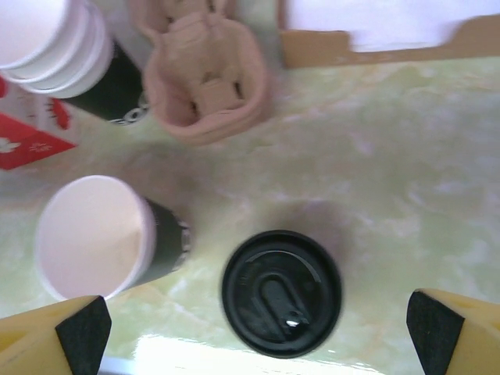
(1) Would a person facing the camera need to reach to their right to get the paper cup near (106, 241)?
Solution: yes
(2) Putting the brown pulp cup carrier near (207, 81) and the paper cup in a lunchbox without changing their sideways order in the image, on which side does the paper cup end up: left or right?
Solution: left
